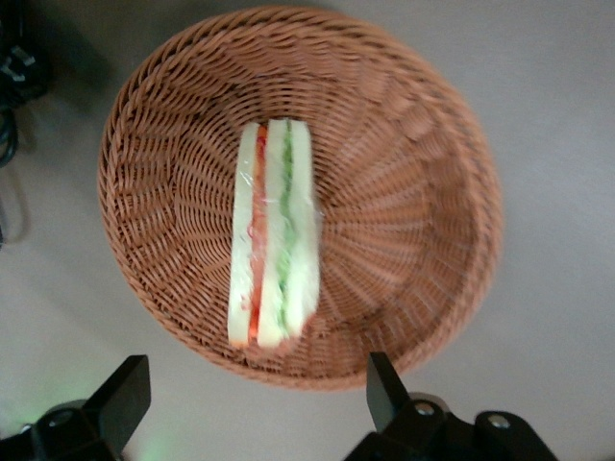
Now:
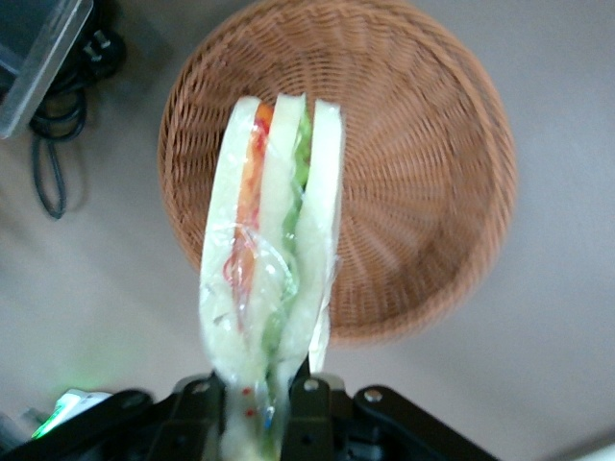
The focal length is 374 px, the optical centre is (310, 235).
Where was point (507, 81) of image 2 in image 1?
[492, 109]
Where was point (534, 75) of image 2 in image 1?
[522, 104]
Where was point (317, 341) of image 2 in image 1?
moved
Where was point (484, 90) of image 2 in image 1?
[467, 128]
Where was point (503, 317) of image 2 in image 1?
[485, 354]
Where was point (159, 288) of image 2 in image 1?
[117, 322]
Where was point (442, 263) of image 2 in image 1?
[420, 308]
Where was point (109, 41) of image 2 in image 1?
[33, 58]
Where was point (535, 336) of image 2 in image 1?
[519, 373]
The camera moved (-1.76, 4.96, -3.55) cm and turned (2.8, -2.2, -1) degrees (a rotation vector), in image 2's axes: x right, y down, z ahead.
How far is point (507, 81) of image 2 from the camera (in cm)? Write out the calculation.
Match in image 1: (492, 109)
Lens distortion: small
Corrected for the turn = (492, 109) rotated by (-2.8, 2.2, 1) degrees = (509, 130)
Shift in y = 130 − 81 = 49 px
Pixels from centre = 130 − 235 = -105 px
Depth = (focal length × move down − pixels from centre × move ahead) / shift = (374 × 4.96 − (-105) × (-3.55)) / 49 = (1855.04 − 372.75) / 49 = 1482.29 / 49 = 30.3 cm
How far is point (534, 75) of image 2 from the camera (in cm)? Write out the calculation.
Match in image 1: (522, 104)
Lens distortion: small
Corrected for the turn = (522, 104) rotated by (-2.8, 2.2, 1) degrees = (540, 125)
Shift in y = 125 − 75 = 50 px
Pixels from centre = 125 − 235 = -110 px
Depth = (focal length × move down − pixels from centre × move ahead) / shift = (374 × 4.96 − (-110) × (-3.55)) / 50 = (1855.04 − 390.5) / 50 = 1464.54 / 50 = 29.3 cm
